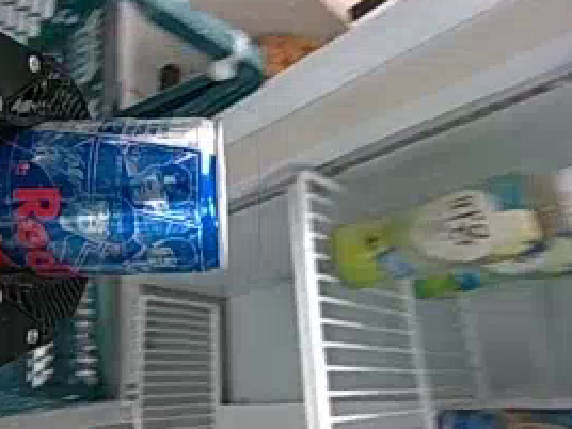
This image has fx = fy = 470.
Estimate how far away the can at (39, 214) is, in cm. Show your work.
Real size ≈ 4.6 cm
Endpoints: (39, 126), (39, 274)
Apparent size = 274 − 126 = 148 px
Distance from the camera = focal length × real size ÷ apparent size = 470 × 4.6 ÷ 148 = 14.6 cm
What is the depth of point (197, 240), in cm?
13.8
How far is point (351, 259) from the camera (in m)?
0.356
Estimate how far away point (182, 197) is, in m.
0.139
